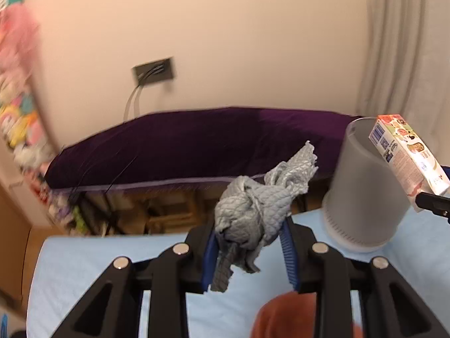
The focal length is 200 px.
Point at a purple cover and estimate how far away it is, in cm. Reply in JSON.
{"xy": [196, 140], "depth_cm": 64.3}
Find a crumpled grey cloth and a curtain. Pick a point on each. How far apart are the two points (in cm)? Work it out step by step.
Crumpled grey cloth: pixel (263, 200), depth ≈ 10.0 cm
Curtain: pixel (402, 27), depth ≈ 51.3 cm
Difference across the image ≈ 81.8 cm
Depth difference = 51.3 - 10.0 = 41.3 cm
Straight-line distance = √(difference across the image² + depth difference²) = √(81.8² + 41.3²) = 91.6 cm
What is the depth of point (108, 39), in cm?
56.3
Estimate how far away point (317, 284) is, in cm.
6.1
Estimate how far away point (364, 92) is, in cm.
86.7
